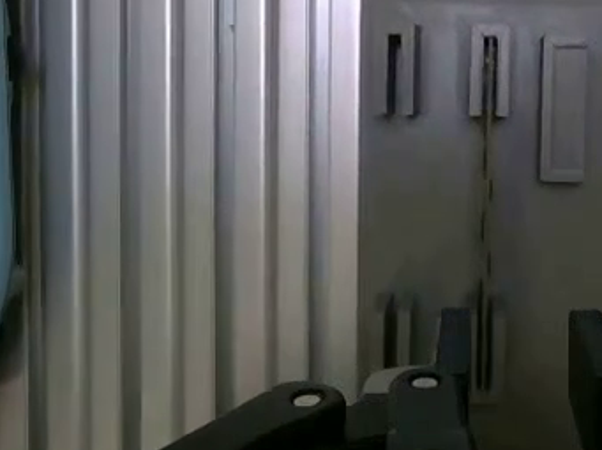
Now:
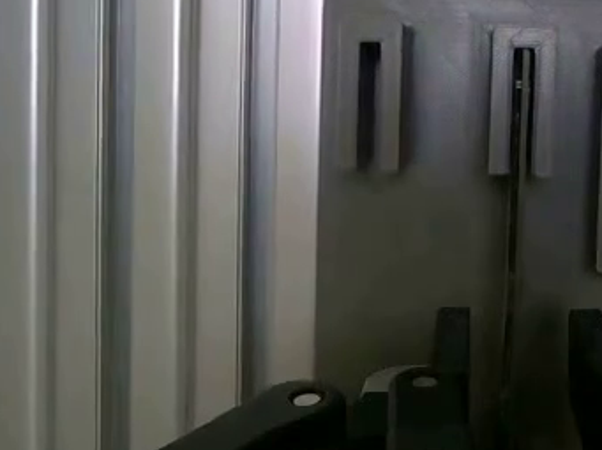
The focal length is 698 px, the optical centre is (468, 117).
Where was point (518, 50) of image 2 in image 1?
[486, 38]
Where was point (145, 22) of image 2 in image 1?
[243, 24]
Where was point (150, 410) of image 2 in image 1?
[250, 282]
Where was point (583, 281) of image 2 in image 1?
[533, 188]
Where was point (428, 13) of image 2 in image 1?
[430, 15]
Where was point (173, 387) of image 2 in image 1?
[265, 267]
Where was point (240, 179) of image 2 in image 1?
[308, 127]
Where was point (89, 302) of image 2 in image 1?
[208, 211]
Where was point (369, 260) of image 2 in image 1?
[394, 177]
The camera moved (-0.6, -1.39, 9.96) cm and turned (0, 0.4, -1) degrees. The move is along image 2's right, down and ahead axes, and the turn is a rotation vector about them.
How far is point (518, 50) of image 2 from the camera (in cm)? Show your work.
In image 1: (486, 38)
Lens distortion: small
Corrected for the turn = (486, 38) rotated by (0, -0.4, 1) degrees = (483, 38)
Shift in x = 483 - 518 = -35 px
Pixels from centre = 483 - 468 = 15 px
Depth = (focal length * move right - pixels from centre * move ahead) / shift = (698 * (-0.6) - 15 * 9.96) / (-35) = (-418.8 - 149.4) / (-35) = -568.2 / (-35) = 16.2 cm
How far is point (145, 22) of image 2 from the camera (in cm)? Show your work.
In image 1: (243, 24)
Lens distortion: small
Corrected for the turn = (243, 24) rotated by (0, -0.4, 1) degrees = (239, 20)
Shift in x = 239 - 145 = 94 px
Pixels from centre = 239 - 468 = -229 px
Depth = (focal length * move right - pixels from centre * move ahead) / shift = (698 * (-0.6) - (-229) * 9.96) / 94 = (-418.8 - (-2280.84)) / 94 = 1862.04 / 94 = 19.8 cm
